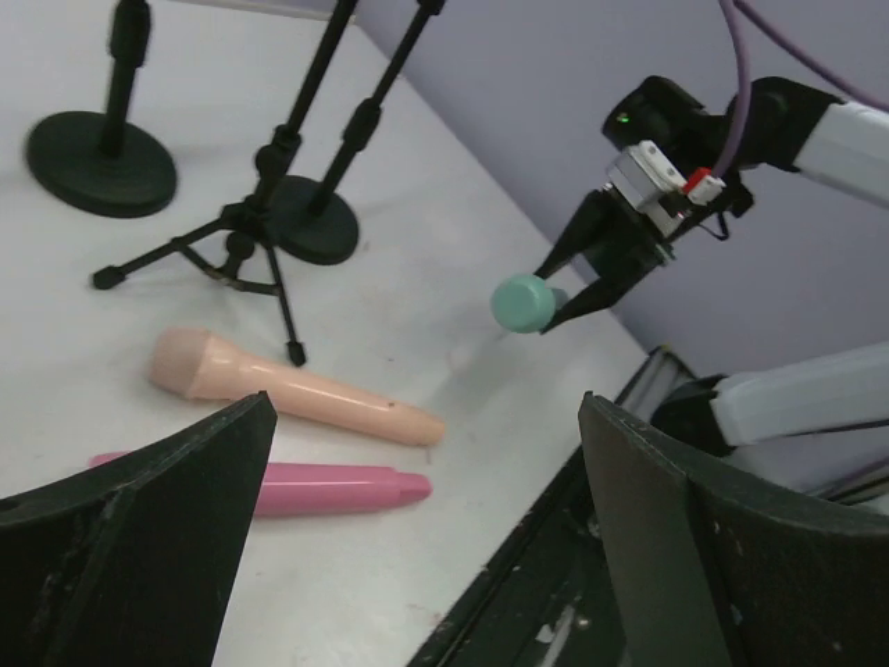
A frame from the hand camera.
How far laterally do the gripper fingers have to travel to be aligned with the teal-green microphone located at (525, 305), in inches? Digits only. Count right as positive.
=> 2.5
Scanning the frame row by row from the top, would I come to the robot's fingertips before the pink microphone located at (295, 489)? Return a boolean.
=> true
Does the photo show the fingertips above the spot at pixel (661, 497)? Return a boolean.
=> true
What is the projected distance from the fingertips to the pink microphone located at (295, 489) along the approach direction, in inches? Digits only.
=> 2.9
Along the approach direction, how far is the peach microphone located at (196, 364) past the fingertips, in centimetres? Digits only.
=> 13.6
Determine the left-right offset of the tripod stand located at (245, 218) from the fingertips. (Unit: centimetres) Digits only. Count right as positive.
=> -13.8
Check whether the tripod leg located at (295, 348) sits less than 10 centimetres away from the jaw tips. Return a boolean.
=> false
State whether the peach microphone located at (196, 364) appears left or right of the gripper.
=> left
